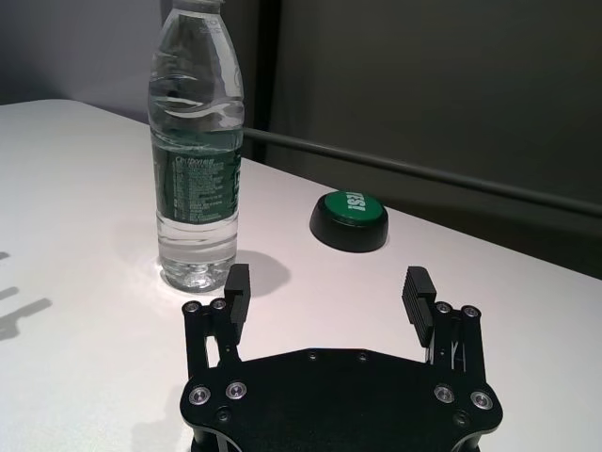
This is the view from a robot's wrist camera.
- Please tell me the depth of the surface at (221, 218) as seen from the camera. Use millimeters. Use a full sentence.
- The depth of the surface at (221, 218) is 266 mm.
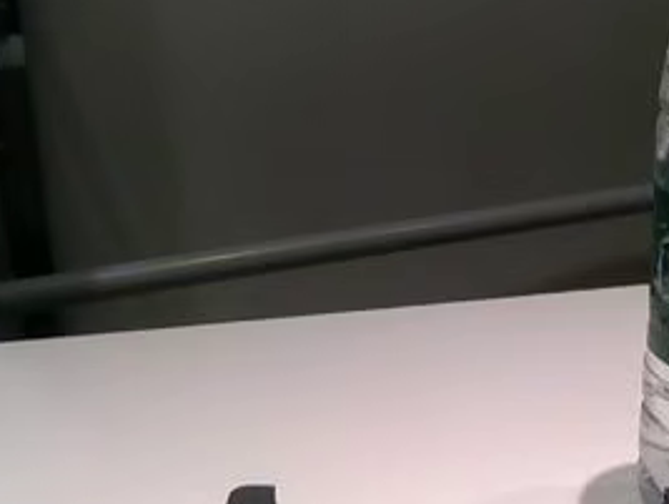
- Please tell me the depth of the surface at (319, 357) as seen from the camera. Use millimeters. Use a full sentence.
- The depth of the surface at (319, 357) is 456 mm.
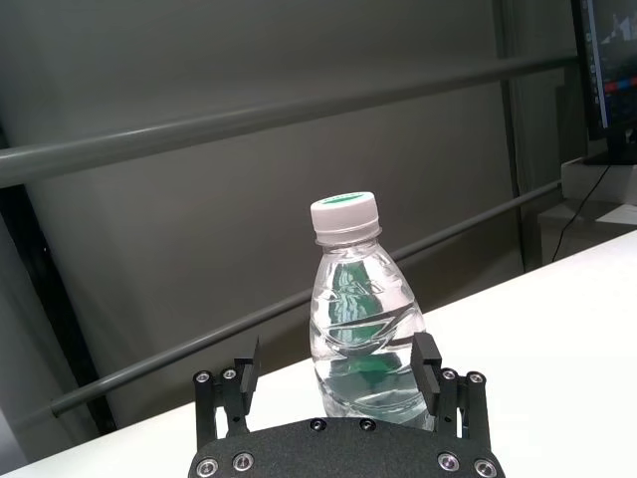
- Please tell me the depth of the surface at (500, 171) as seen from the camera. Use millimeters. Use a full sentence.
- The depth of the surface at (500, 171) is 1148 mm.
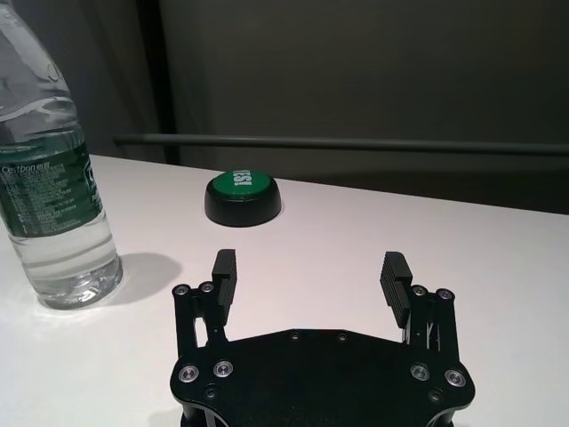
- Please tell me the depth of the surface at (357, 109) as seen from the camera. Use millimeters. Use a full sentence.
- The depth of the surface at (357, 109) is 805 mm.
